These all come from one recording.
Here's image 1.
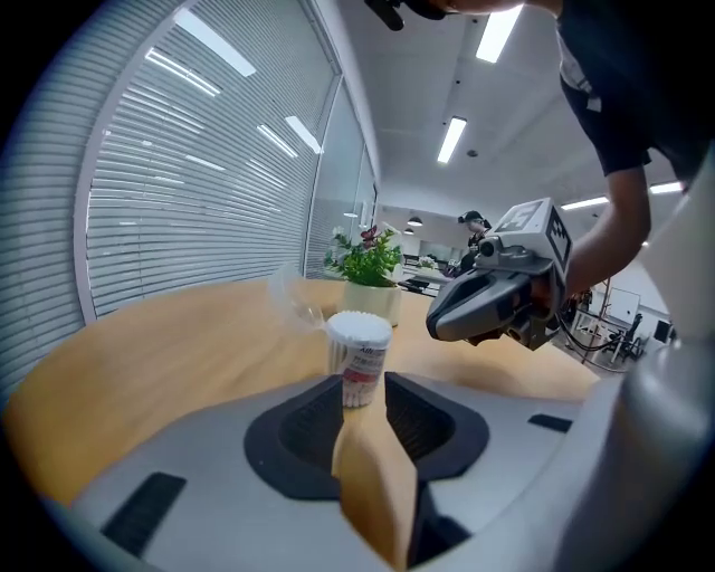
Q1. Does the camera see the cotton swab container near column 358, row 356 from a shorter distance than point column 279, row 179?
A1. yes

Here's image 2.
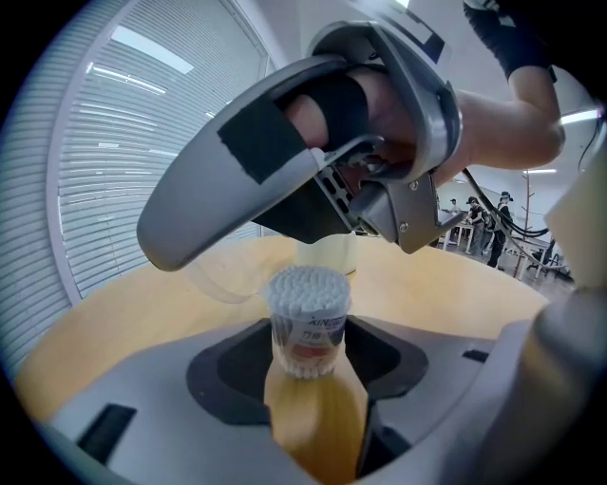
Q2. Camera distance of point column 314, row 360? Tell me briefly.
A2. About 7.5cm.

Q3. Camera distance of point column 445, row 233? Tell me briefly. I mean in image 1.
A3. About 471.9cm.

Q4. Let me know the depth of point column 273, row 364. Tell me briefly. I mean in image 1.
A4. Estimated at 16.9cm.

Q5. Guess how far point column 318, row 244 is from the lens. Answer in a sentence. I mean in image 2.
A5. Point column 318, row 244 sits about 22.9cm away.

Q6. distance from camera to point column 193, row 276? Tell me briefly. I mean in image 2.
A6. 24.4cm or so.

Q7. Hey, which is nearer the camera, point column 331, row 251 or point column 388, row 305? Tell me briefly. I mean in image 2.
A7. Should be point column 388, row 305.

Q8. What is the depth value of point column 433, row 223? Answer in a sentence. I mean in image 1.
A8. It's about 467.5cm away.

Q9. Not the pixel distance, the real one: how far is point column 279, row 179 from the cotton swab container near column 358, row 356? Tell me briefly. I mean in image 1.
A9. 93.8cm

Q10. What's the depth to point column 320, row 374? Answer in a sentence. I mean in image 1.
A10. The camera is 17.4cm from point column 320, row 374.

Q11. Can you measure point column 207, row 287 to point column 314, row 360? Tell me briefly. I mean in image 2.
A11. Somewhere around 22.0cm.

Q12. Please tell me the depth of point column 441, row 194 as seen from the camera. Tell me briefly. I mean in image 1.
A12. 357.2cm from the camera.

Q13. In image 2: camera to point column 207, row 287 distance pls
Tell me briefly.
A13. 21.3cm or so.

